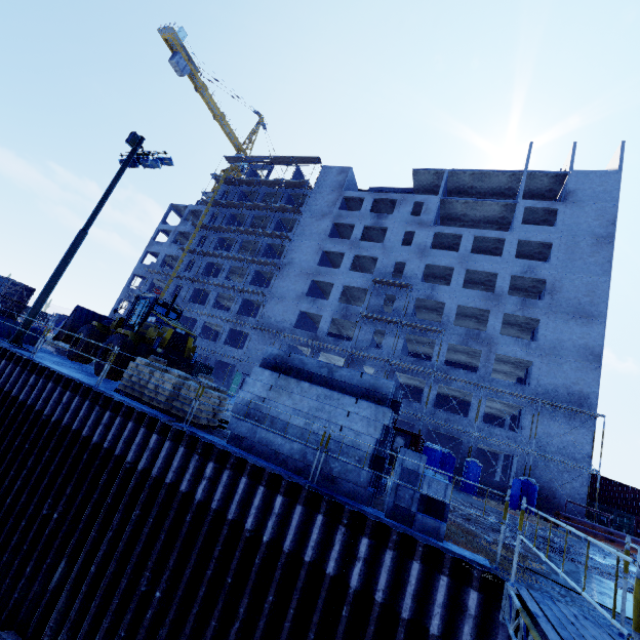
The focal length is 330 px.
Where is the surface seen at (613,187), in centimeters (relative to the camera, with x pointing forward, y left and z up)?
(3129, -2807, 1269)

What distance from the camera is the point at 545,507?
2415 centimetres

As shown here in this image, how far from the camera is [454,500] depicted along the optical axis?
16029 mm

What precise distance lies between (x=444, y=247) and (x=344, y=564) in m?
37.3

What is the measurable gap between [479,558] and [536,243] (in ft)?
113

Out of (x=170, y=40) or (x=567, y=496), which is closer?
(x=567, y=496)

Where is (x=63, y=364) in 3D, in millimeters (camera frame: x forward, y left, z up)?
(13624, 10638, -1847)

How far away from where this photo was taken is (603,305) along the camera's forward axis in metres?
27.9

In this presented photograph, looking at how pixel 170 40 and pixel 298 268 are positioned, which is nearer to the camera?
pixel 298 268

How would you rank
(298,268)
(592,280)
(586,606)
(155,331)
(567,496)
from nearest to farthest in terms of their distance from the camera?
(586,606) < (155,331) < (567,496) < (592,280) < (298,268)

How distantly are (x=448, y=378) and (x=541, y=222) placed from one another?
20.7m

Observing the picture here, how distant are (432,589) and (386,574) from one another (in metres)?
0.83

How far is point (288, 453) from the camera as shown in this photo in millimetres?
8258

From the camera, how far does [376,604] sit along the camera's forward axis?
6055 mm

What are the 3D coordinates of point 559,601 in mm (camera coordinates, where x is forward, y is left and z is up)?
(5655, -4148, -4875)

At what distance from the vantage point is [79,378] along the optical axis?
11146mm

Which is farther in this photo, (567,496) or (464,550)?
(567,496)

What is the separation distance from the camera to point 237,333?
136 ft

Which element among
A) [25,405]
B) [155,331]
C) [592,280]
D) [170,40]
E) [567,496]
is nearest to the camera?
[25,405]

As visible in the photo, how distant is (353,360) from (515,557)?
2738 centimetres

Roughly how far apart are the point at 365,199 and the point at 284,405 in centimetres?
3617

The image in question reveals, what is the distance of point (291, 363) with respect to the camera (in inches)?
389

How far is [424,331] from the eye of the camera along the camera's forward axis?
104 ft
